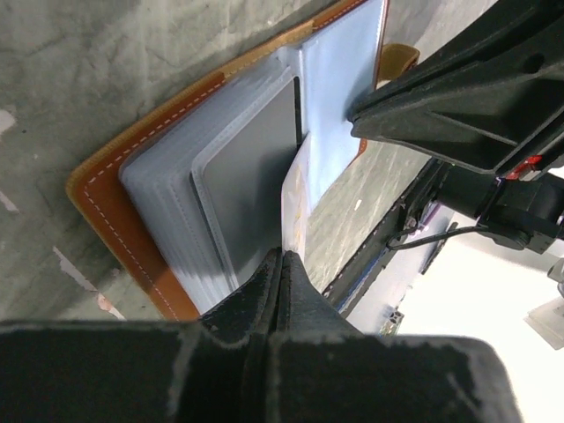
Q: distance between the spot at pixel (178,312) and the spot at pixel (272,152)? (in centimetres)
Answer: Going straight from the spot at pixel (178,312) to the spot at pixel (272,152) covers 7.3 cm.
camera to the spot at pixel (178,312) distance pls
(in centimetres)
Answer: From the viewpoint of this photo, the spot at pixel (178,312) is 15.0 cm away.
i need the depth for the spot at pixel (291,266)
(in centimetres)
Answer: From where the picture was taken, the spot at pixel (291,266) is about 12.2 cm away.
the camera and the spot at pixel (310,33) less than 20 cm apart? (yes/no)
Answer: Yes.
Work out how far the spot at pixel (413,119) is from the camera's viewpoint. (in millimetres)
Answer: Relative to the camera, the spot at pixel (413,119) sits at a depth of 183 mm.
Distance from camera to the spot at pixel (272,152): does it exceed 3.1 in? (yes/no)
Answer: Yes.
